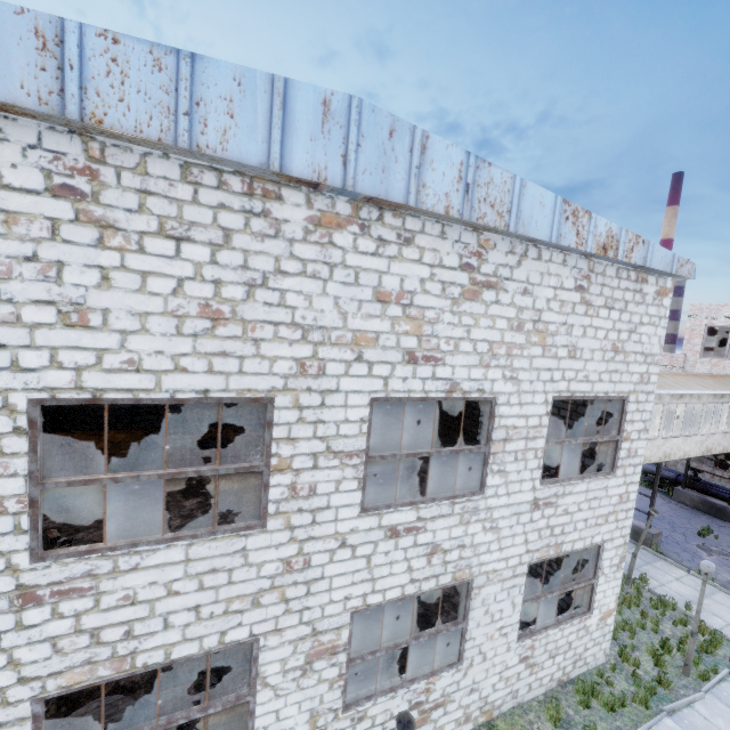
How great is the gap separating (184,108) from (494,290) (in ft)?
18.3

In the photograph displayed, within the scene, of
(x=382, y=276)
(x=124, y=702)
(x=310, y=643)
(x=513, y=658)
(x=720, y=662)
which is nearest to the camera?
(x=382, y=276)

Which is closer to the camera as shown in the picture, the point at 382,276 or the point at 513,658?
the point at 382,276

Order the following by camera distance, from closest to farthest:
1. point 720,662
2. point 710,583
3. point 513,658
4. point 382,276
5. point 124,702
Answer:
1. point 382,276
2. point 124,702
3. point 513,658
4. point 720,662
5. point 710,583

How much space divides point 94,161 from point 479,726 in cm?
1309

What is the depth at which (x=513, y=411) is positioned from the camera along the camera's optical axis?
25.2 ft

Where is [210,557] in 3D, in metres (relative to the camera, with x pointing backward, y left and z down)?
(-5.45, 2.31, 2.87)

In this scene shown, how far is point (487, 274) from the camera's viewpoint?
6.90m

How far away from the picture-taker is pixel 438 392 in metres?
6.80

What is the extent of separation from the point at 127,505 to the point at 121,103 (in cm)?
763

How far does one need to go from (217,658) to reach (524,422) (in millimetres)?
9590

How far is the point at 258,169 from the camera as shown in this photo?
4.80m

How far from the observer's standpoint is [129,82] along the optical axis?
13.3 feet

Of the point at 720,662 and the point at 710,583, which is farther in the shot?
the point at 710,583

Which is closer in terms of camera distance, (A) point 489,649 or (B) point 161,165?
(B) point 161,165

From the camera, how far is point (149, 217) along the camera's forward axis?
4559 millimetres

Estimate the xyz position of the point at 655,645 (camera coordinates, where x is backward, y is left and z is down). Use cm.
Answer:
(-1141, -908, 876)

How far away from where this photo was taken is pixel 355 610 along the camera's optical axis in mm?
6727

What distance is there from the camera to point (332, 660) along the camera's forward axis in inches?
261

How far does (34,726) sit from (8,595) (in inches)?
77.4

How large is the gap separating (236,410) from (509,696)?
1197 centimetres

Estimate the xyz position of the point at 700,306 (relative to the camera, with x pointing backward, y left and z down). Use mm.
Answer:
(-24328, -22389, -3915)

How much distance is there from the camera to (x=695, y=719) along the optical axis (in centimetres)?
920
